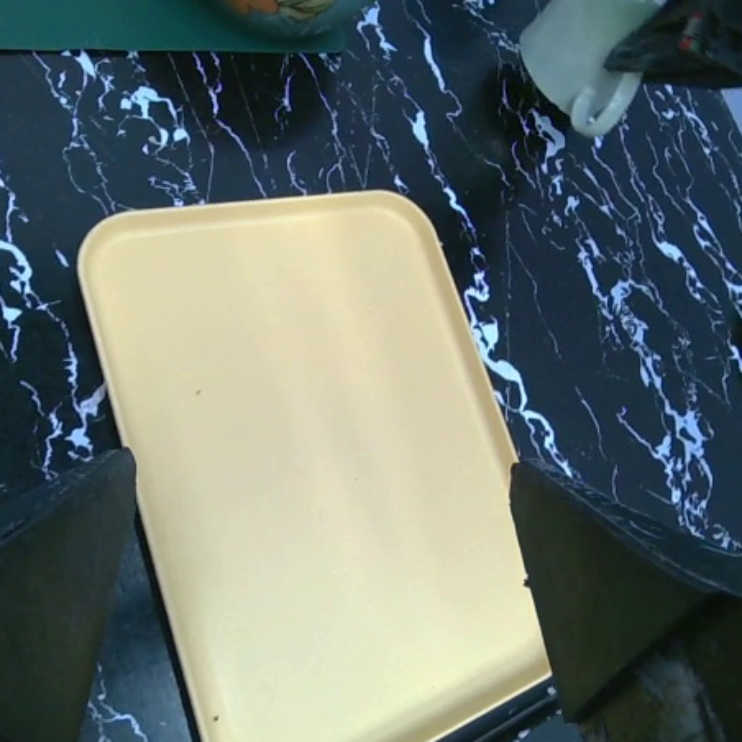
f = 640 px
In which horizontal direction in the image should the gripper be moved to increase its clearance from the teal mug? Right.
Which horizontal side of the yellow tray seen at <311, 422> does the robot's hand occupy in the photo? Right.
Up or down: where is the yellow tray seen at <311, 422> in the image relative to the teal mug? Down.
